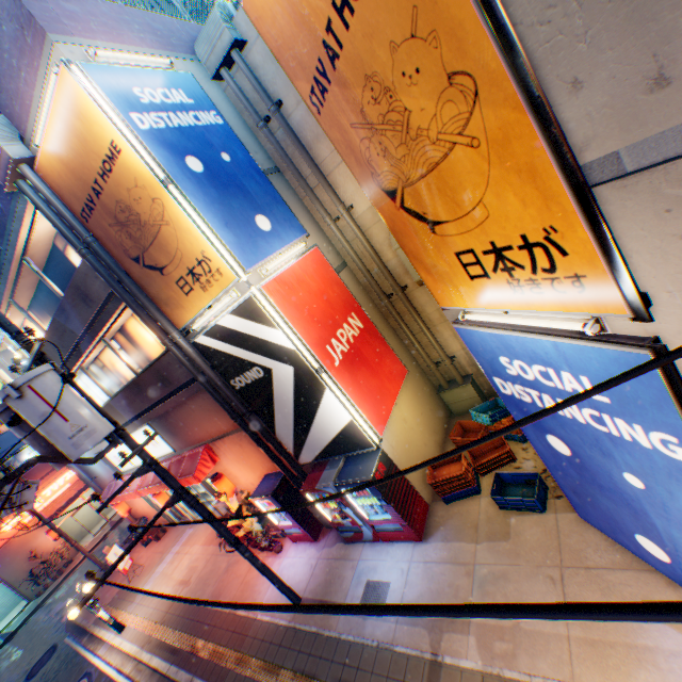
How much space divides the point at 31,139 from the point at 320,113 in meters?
6.90

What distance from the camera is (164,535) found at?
57.0 feet

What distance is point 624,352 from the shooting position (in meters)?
2.64

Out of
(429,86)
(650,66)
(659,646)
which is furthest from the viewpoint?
(659,646)

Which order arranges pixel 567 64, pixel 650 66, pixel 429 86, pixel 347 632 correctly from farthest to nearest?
pixel 347 632 → pixel 429 86 → pixel 567 64 → pixel 650 66

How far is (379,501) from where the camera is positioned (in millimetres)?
7426

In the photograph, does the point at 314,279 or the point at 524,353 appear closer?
the point at 524,353

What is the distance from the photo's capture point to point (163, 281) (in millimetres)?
7445

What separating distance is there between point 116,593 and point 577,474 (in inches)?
771

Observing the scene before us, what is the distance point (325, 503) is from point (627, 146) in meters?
8.80

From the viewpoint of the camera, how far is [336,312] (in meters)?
8.37

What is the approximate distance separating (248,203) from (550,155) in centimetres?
664

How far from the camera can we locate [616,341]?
8.79ft

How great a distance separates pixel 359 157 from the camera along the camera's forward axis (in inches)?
157

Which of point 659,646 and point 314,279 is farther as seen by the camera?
point 314,279

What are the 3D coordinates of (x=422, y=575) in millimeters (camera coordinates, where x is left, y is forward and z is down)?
(-1683, 7039, 4850)

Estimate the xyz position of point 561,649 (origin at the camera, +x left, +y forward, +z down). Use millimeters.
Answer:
(-3136, 4859, 4396)

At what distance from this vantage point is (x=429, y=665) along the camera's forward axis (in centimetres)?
569

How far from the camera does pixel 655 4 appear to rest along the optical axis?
1.50 m

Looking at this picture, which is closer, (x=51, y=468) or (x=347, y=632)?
(x=347, y=632)

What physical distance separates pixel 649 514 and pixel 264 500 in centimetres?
881

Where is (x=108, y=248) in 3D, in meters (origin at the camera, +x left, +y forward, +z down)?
(5.17, 7.57, -2.05)

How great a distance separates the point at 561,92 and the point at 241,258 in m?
5.77
